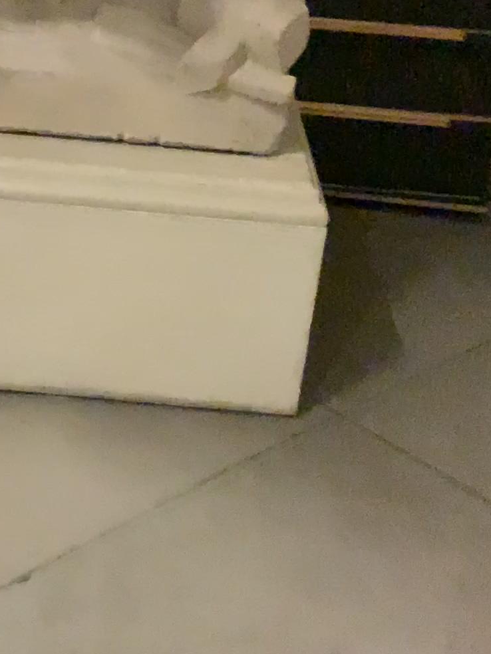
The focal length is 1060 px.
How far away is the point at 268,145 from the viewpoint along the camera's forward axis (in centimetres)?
205

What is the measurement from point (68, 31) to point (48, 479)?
0.85 metres

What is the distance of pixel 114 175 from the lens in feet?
6.39

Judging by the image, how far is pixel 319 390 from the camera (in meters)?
2.28

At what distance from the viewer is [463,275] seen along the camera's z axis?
293 cm

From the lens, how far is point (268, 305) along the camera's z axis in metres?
2.07

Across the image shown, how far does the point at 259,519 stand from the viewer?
74.2 inches

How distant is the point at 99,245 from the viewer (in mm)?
1992

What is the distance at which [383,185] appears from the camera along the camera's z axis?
3354mm

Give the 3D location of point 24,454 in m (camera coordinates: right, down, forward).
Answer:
(-0.41, 0.24, 1.96)

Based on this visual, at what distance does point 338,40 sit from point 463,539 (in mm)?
1791

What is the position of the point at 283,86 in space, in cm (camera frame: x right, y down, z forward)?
(7, -47, 206)

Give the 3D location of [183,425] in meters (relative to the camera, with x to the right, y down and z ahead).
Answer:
(-0.12, 0.19, 2.10)

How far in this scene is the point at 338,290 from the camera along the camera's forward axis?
8.97 ft
